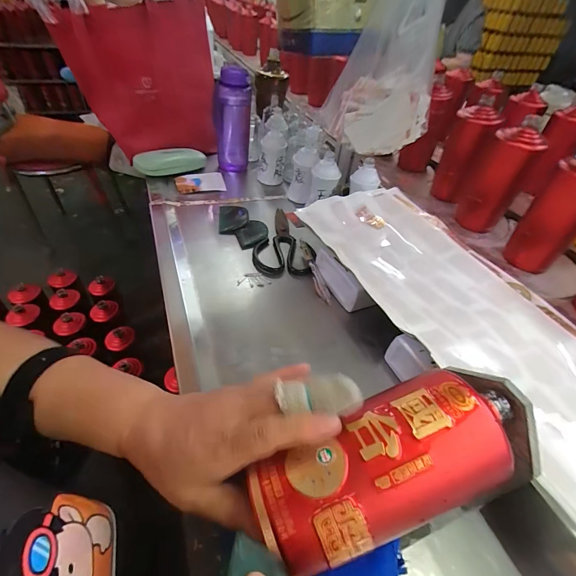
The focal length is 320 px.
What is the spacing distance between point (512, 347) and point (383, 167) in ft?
1.90

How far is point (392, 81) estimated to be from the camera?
1.545 feet

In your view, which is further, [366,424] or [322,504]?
[366,424]

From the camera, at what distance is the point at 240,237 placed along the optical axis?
1.801 feet

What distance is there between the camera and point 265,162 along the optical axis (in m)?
0.69

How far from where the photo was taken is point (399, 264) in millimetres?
476

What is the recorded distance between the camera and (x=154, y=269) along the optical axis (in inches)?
70.84

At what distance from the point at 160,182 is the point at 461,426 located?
0.65 m

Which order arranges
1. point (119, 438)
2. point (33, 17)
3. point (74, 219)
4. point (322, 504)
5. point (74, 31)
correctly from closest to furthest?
point (322, 504) → point (119, 438) → point (74, 31) → point (74, 219) → point (33, 17)

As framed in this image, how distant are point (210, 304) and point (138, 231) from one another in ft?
4.64

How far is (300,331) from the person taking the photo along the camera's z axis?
46.1 cm

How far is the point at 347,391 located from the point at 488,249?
51.0cm

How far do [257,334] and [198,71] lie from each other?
535mm

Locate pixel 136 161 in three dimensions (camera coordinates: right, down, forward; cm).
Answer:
(-30.1, -25.3, 63.4)

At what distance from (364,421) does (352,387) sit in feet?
0.08

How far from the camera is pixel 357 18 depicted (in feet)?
1.41

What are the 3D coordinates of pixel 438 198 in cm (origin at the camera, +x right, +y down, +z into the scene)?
(32.5, -19.3, 68.7)

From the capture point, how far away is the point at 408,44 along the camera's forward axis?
0.43 meters

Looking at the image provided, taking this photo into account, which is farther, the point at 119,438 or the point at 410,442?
the point at 119,438

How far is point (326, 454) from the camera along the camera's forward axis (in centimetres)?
20.5

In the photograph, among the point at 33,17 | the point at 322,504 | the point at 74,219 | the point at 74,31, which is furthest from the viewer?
the point at 33,17

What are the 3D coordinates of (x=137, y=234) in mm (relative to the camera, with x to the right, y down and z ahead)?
(-790, -281, 1676)
